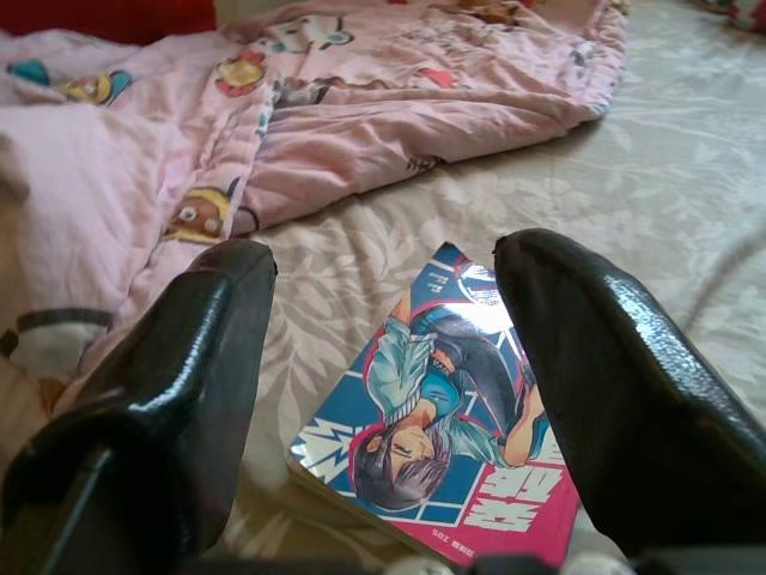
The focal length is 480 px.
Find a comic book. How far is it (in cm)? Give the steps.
Location: (429, 440)
Edges: (362, 350), (576, 510)
Apparent size = sqrt((576 - 362)^2 + (510 - 350)^2) = 267 px
True size ≈ 14.8 cm
Distance from the camera = focal length * true size / apparent size = 480 * 14.8 / 267 = 26.6 cm
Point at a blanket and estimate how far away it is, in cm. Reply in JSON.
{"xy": [180, 144], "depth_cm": 46.5}
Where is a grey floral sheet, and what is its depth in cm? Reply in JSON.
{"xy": [658, 186], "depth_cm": 49.5}
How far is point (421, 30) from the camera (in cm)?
83.6
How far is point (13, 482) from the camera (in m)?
0.053
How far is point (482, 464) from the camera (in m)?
0.262
